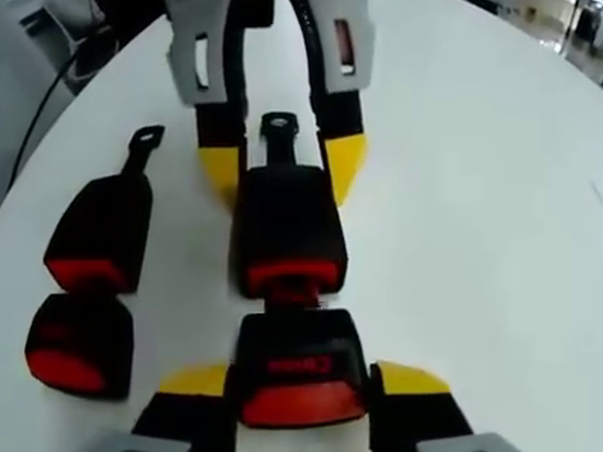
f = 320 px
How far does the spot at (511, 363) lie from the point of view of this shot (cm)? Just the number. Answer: 13.2
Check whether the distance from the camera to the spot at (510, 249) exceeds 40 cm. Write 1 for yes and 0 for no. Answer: 0
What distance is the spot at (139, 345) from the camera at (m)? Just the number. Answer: 0.132
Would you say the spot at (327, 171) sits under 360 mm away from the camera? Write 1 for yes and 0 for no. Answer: 1
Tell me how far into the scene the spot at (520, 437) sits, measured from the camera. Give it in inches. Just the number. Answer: 4.1
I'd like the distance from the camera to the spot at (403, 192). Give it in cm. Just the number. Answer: 20.6
